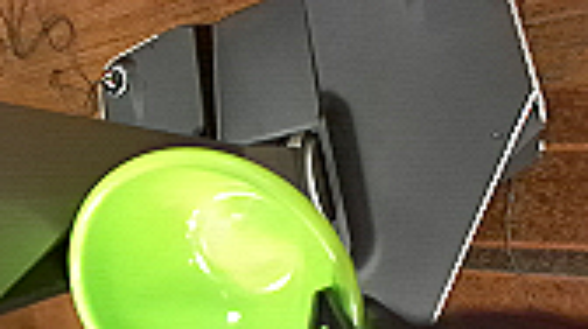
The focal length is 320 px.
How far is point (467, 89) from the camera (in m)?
0.352
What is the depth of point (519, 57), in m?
0.333
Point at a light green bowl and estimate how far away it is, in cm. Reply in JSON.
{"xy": [211, 246], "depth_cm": 16.3}
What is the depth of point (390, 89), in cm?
38.3
